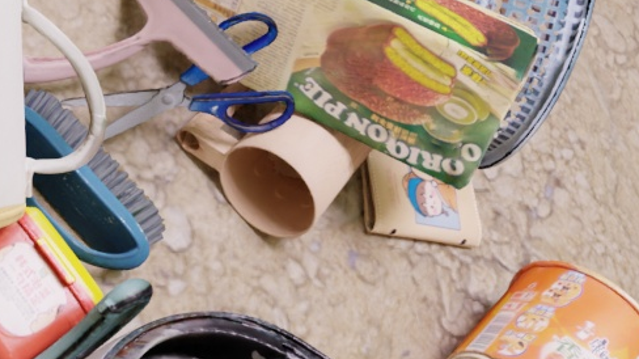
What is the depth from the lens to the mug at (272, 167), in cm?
92.5
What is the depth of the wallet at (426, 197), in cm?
100.9
